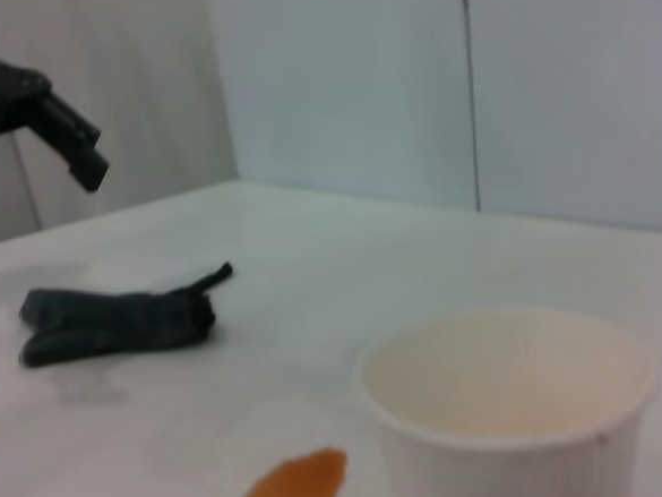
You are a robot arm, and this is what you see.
distance from camera to pixel x=241, y=120? Answer in a sentence.

Pixel x=241, y=120 sits 82.8 centimetres from the camera.

How much more distant than pixel x=643, y=435 is pixel x=654, y=40? Answer in a sentence.

Relative to the camera, pixel x=654, y=40 is deeper than pixel x=643, y=435 by 17.2 centimetres.

Quick one: depth of pixel x=139, y=374? Answer in a sentence.

Seen from the camera, pixel x=139, y=374 lies at a depth of 38.5 centimetres.

Do you think pixel x=371, y=155 or pixel x=29, y=331 is closer to the camera? Answer in a sentence.

Comparing how far pixel x=371, y=155 and pixel x=29, y=331 are from the camera, the nearer is pixel x=29, y=331.

what's the real distance pixel x=29, y=331 to pixel x=654, y=40
Answer in a sentence.

The segment joining pixel x=29, y=331 and pixel x=654, y=40 has a length of 45.9 centimetres.

